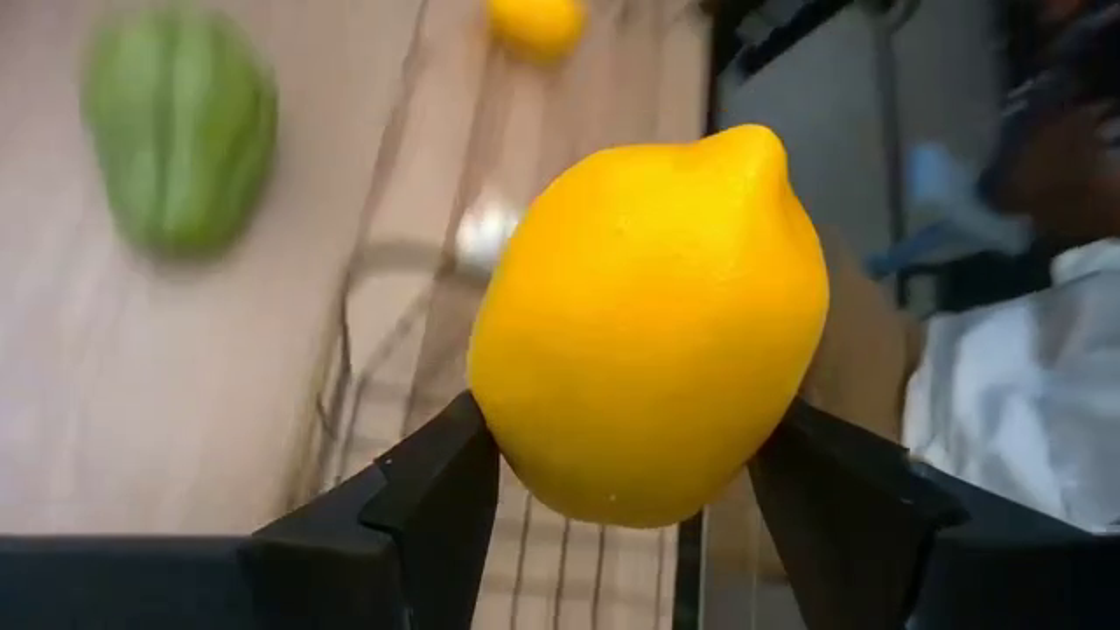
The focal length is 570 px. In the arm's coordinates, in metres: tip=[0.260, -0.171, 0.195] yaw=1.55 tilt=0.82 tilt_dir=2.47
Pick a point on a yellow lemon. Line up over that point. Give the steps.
Yellow lemon: at (648, 324)
Where the gripper would land: (616, 419)
Offset right in the picture: about -0.020 m, after correcting for the viewing angle (in raw pixels, the point is right of the landing spot)
Offset up in the picture: about 0.009 m
Picture right, in the arm's axes = (cos(yaw), sin(yaw)) = (cos(1.55), sin(1.55)) = (0.021, 1.000)
Picture up, in the arm's axes = (-sin(yaw), cos(yaw)) = (-1.000, 0.021)
Move = offset right * picture right + offset up * picture up = -0.020 * (0.021, 1.000) + 0.009 * (-1.000, 0.021) = (-0.009, -0.020) m
Target = tip + move = (0.260, -0.171) + (-0.009, -0.020) = (0.251, -0.191) m
Distance to move = sqrt((-0.009)^2 + (-0.020)^2) = 0.022 m
Lined up before moving (within 0.02 m)? 0.022 >= 0.02, so no
